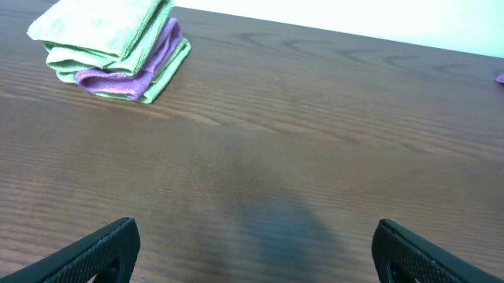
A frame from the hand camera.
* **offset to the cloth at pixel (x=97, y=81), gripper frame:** 18.3 cm to the left; 0.6 cm up; 22.5 cm forward
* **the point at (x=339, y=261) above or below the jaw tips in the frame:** below
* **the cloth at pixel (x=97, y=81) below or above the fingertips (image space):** above
